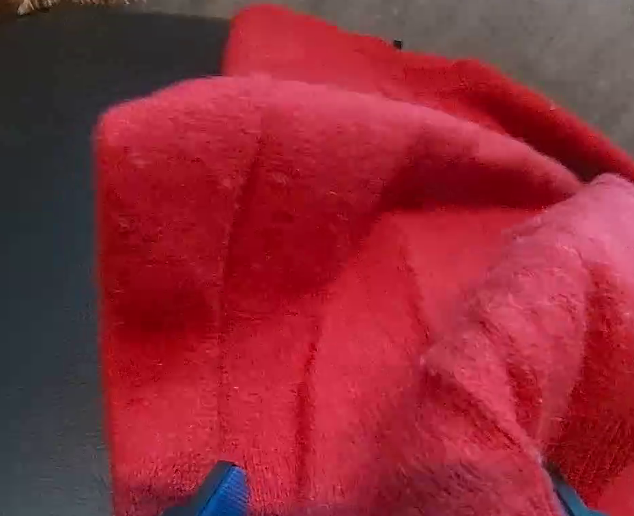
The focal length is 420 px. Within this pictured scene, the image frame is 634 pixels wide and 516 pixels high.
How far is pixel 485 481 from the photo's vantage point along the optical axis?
6.6 centimetres

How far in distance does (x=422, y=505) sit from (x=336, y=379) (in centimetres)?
5.9

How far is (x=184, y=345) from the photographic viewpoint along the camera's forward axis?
0.411 ft

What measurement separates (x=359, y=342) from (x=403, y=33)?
0.516m

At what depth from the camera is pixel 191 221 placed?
4.68 inches

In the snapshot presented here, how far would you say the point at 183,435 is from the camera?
4.34 inches

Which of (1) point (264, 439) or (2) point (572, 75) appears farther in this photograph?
(2) point (572, 75)

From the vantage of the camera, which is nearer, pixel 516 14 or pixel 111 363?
pixel 111 363

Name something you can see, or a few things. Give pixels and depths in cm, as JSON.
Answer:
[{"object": "fuzzy red knitted sweater", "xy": [364, 310], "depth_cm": 14.4}]

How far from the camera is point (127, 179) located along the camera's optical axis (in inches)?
4.27

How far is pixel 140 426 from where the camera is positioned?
0.359 ft

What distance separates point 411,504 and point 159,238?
3.73 inches

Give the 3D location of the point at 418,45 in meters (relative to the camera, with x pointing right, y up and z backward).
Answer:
(0.125, 0.302, -0.523)

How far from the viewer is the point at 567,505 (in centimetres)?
7.3

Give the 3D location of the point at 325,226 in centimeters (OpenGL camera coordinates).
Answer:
(0.3, 1.1, -14.2)

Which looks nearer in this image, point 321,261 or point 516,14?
point 321,261

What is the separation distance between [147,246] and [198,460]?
0.205 ft

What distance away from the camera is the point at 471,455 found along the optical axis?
7.0 cm
